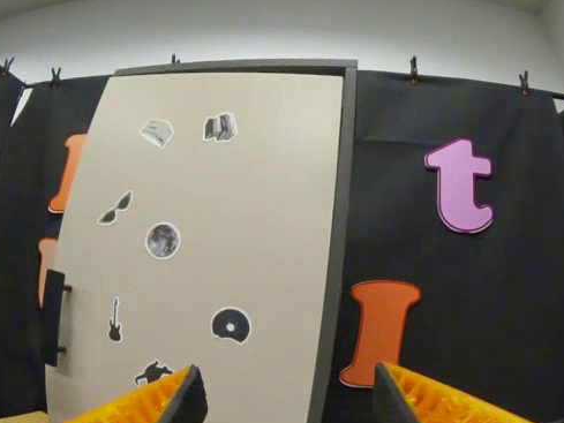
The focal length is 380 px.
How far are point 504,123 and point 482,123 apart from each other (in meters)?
0.087

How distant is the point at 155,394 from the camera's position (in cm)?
11.7

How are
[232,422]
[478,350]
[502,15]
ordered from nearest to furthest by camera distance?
[232,422], [478,350], [502,15]

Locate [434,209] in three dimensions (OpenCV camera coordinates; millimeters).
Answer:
(409, -5, 937)

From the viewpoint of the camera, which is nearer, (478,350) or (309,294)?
(309,294)

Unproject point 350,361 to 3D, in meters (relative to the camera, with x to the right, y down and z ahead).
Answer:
(0.167, 0.422, 0.838)

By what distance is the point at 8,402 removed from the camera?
0.704 m

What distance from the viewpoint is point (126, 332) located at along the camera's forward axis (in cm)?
43.2

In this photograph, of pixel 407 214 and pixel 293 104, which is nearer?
pixel 293 104

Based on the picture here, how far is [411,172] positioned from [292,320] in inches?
27.78

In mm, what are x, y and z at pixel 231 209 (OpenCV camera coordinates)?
(-64, -3, 465)

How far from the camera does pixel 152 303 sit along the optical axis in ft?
1.444

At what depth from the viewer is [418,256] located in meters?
0.899

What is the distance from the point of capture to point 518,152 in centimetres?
97.4

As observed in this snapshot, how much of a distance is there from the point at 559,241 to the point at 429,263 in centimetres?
43.9

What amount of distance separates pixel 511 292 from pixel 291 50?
1623 millimetres

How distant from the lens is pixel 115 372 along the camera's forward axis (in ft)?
1.367

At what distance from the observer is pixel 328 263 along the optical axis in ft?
1.416

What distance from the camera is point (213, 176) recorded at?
0.480 metres

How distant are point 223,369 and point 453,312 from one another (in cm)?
67.0

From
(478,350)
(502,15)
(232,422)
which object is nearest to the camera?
(232,422)

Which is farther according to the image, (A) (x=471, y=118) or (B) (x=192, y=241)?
(A) (x=471, y=118)

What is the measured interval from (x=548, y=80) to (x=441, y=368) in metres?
2.031
